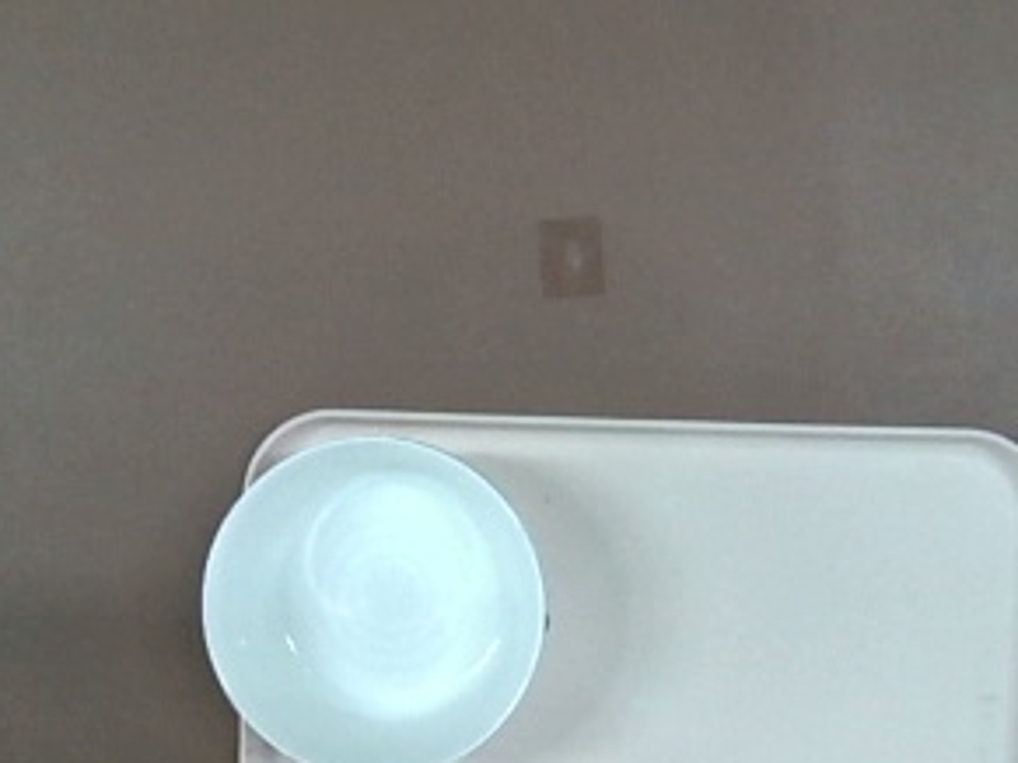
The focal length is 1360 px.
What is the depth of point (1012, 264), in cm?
50.7
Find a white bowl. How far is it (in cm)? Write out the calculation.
Position in the image: (369, 575)
Endpoints: (204, 609), (543, 609)
Apparent size = 543 − 204 = 339 px
True size ≈ 12.1 cm
Depth = focal length × true size ÷ apparent size = 1360 × 12.1 ÷ 339 = 48.5 cm
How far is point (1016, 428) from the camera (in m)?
0.512
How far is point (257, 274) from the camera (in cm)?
51.8
